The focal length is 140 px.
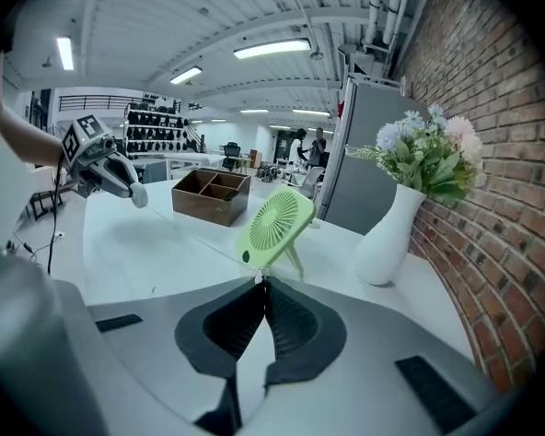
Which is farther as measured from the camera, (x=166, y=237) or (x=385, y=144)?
(x=166, y=237)

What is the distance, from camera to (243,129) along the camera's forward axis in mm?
3982

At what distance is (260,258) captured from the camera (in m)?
0.214

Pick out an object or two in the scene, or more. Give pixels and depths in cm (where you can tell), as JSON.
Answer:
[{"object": "tape measure case", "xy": [138, 195], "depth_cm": 19.7}, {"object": "end hook", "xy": [260, 276]}]

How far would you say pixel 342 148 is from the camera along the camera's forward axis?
744mm

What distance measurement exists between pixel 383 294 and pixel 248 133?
486.4 cm

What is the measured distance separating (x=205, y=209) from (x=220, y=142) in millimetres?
4793

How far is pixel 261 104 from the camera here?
3.698m

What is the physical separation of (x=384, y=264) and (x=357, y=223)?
2.363 feet

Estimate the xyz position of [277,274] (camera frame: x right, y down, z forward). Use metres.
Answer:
(0.010, 0.104, 0.250)

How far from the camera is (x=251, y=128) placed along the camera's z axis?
397.7 cm

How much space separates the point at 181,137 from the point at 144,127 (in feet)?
4.129

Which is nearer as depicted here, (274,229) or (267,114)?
(274,229)

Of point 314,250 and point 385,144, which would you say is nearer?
point 385,144

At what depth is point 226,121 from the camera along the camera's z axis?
12.949 ft

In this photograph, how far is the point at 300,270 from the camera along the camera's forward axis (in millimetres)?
246

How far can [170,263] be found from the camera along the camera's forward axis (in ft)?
0.699

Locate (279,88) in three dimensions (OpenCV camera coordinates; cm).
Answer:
(20.2, -314.9, 263.0)
